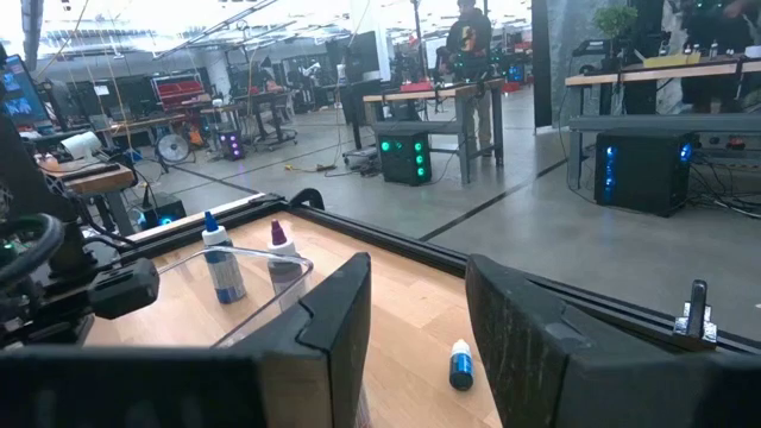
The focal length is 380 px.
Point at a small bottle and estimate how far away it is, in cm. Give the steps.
Position in the image: (460, 363)
Edges: (461, 340), (461, 390)
Size in pixels = 390 − 340 = 50 px
Actual size ≈ 4.2 cm
Depth = focal length × actual size / size in pixels = 380 × 4.2 / 50 = 31.9 cm
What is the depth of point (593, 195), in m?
2.725
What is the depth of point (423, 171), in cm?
355.6
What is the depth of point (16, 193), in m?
0.490
